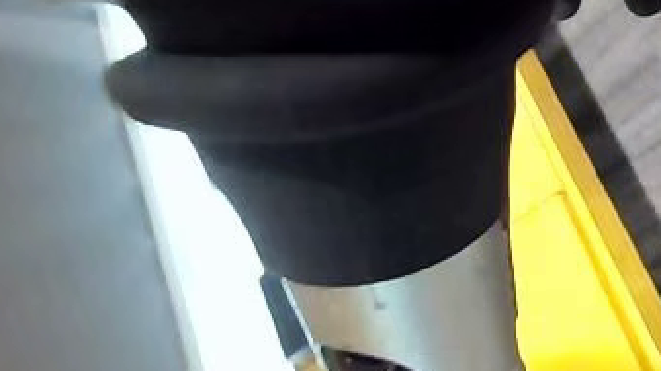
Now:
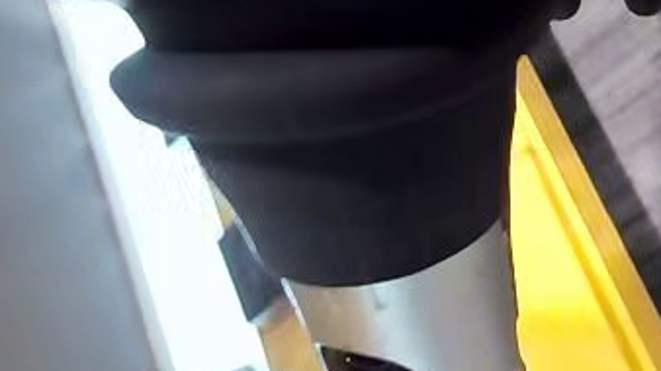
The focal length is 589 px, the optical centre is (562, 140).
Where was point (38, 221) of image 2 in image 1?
[89, 255]
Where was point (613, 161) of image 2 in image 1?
[643, 200]
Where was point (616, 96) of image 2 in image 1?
[646, 136]
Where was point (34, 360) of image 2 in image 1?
out of view
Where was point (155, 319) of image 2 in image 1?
[196, 351]
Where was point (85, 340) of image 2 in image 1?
out of view
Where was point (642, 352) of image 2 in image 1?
out of view
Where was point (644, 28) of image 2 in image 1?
out of view
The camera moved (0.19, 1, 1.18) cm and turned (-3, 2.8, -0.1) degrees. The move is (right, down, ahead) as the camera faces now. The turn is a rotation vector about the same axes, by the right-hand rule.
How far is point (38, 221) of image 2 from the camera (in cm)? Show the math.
Same point in image 1: (89, 255)
Lens distortion: small
Without the rotation = (89, 255) rotated by (3, -2.8, 0.1) degrees = (44, 227)
Parallax in x = 44 - 38 = 6 px, too small to triangulate
Depth ≈ 88.8 cm
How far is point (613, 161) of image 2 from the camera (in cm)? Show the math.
Same point in image 1: (643, 200)
Lens distortion: small
Without the rotation = (643, 200) rotated by (3, -2.8, 0.1) degrees = (614, 169)
Parallax in y = 169 - 161 = 8 px, too small to triangulate
Depth ≈ 69.8 cm
